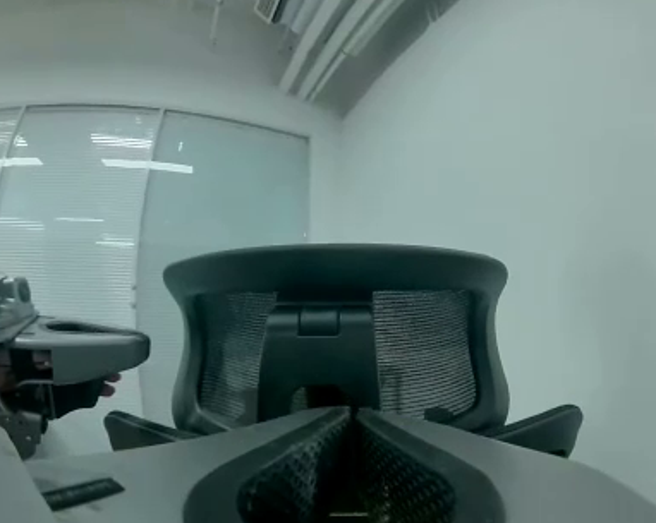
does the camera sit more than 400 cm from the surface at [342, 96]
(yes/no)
no
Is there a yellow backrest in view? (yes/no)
no
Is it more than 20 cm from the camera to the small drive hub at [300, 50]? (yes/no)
There isn't a small drive hub in this view.
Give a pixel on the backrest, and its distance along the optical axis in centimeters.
[339, 336], 12.8 cm
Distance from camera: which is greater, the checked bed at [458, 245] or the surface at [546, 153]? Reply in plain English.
No checked bed in view, so I can't say.
